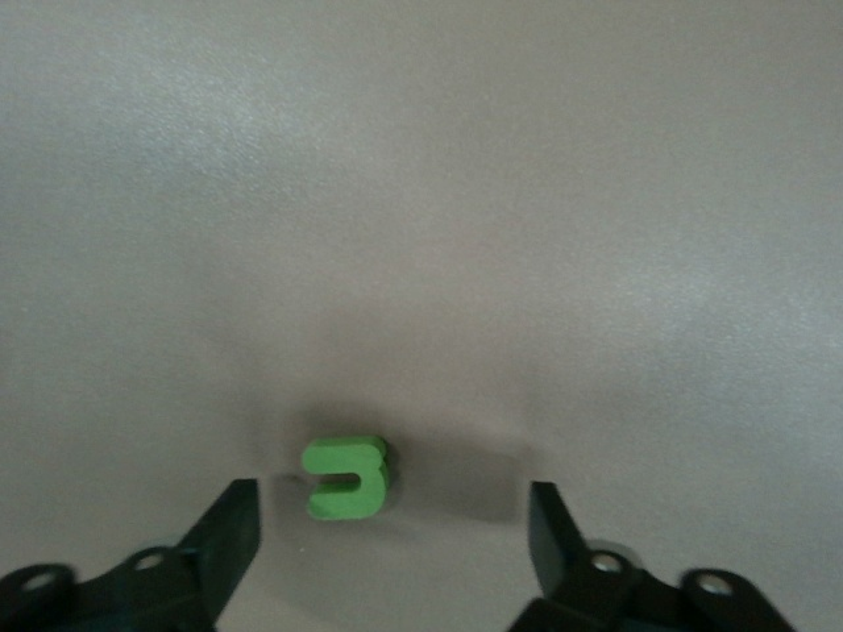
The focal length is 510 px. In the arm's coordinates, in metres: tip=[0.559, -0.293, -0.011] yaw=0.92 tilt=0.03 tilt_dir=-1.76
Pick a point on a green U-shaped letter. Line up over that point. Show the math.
Green U-shaped letter: at (373, 487)
Where the gripper would land: (393, 514)
Gap right in the picture ≈ -0.005 m
Gap up in the picture ≈ 0.014 m
Picture right, in the arm's axes = (cos(yaw), sin(yaw)) = (cos(0.92), sin(0.92)) = (0.606, 0.796)
Picture up, in the arm's axes = (-sin(yaw), cos(yaw)) = (-0.796, 0.606)
Move = gap right * picture right + gap up * picture up = -0.005 * (0.606, 0.796) + 0.014 * (-0.796, 0.606) = (-0.014, 0.005) m
Goal = tip + move = (0.559, -0.293) + (-0.014, 0.005) = (0.545, -0.288) m
Length of the move = sqrt((-0.014)^2 + 0.005^2) = 0.015 m
Lined up to begin with (within 0.02 m)? 0.015 < 0.02, so yes
